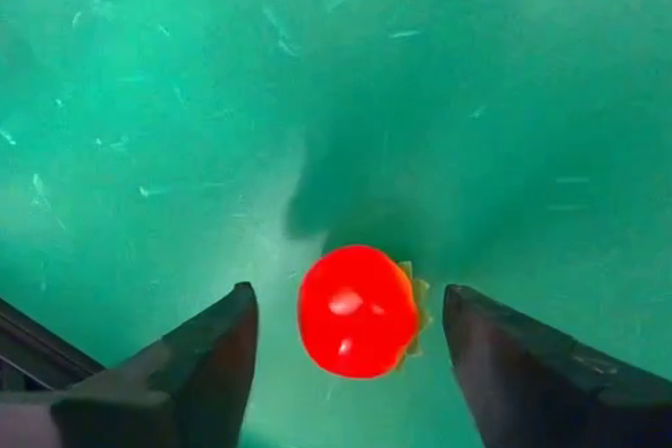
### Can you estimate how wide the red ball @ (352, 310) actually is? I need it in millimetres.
28

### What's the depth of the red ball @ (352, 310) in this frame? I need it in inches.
3.7

